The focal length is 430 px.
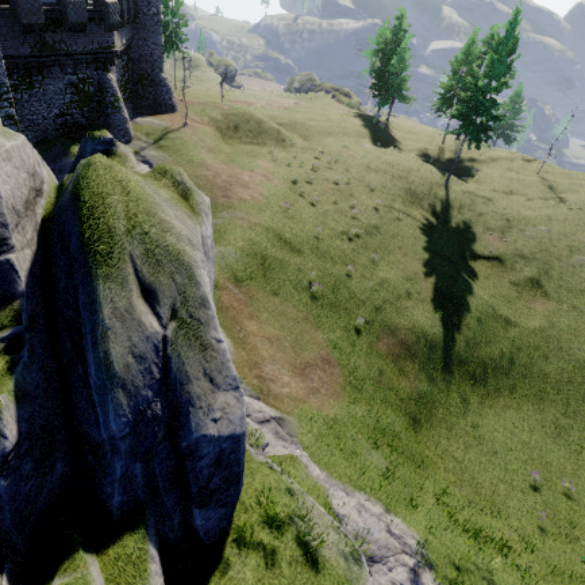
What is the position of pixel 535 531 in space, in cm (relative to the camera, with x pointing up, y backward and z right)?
(-1060, -2008, 1072)

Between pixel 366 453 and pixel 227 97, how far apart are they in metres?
56.9

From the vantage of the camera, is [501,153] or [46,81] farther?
[501,153]

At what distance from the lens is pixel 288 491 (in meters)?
11.3

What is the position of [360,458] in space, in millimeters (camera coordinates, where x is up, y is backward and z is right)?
(-6753, -17925, 2693)

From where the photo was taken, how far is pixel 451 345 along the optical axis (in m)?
28.7

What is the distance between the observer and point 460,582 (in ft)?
47.6

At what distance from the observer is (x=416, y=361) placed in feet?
88.3

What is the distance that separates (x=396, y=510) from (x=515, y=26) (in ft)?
125

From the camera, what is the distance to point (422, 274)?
108 feet

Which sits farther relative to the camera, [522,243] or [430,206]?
[430,206]

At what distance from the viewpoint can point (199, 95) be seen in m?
58.8

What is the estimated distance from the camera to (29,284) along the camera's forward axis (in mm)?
7230

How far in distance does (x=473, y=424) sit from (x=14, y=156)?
25503 millimetres

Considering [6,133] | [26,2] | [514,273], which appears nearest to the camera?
[6,133]

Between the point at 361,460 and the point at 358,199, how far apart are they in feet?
81.8

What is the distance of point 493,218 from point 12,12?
40.2m

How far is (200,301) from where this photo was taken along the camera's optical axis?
830cm

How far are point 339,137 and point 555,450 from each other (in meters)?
37.2

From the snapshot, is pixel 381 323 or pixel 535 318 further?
pixel 535 318

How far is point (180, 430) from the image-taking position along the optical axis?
7.76m

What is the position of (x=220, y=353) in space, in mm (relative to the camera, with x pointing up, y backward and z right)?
(-1189, -8481, -1440)

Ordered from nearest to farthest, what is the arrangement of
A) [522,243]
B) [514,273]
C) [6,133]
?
[6,133] → [514,273] → [522,243]
